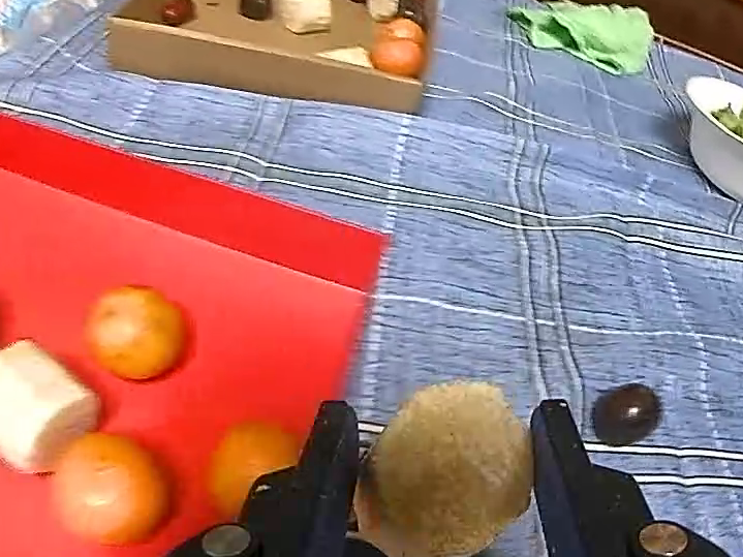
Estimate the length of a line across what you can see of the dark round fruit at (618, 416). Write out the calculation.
Physical size ≈ 2.8 cm
Edge pixels: (593, 424), (661, 404)
Size in pixels = √((661 - 593)² + (424 - 404)²) = 71 px
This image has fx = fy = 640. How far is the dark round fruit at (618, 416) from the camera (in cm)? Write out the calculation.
Distance = focal length · physical size / size in pixels = 640 · 2.8 / 71 = 25.2 cm
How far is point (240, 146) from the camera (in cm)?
33.5
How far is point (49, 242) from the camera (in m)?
0.237
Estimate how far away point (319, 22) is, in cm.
44.9
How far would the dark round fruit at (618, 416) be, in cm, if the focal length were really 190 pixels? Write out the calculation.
Distance = focal length · physical size / size in pixels = 190 · 2.8 / 71 = 7.5 cm
